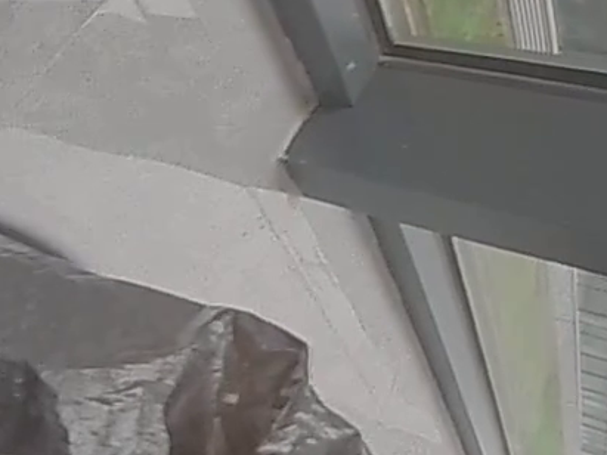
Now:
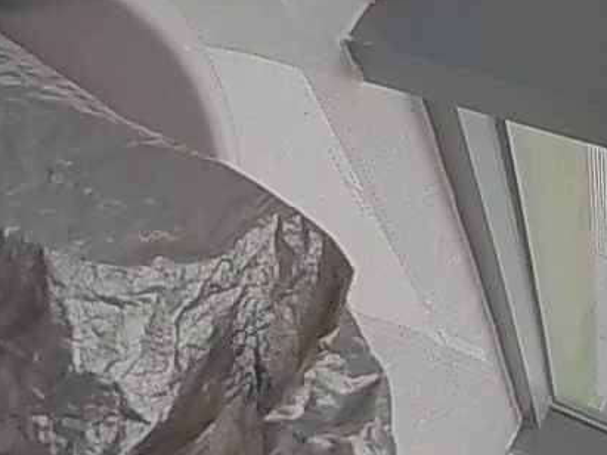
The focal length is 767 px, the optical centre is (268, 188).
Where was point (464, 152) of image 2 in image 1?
[408, 260]
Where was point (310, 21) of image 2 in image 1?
[245, 145]
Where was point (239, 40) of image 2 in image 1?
[175, 170]
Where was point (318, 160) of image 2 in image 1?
[258, 277]
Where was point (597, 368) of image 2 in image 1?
[563, 433]
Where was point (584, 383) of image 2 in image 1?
[549, 454]
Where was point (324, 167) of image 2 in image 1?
[265, 284]
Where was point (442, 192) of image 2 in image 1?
[388, 294]
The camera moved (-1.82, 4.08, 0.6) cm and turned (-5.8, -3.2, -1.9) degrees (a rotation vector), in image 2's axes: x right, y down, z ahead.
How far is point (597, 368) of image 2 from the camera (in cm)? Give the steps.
Same point in image 1: (563, 433)
Lens distortion: too large to triangulate
Depth ≈ 150.7 cm
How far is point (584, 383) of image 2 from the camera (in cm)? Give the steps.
Same point in image 1: (549, 454)
Lens distortion: too large to triangulate
Depth ≈ 162.7 cm
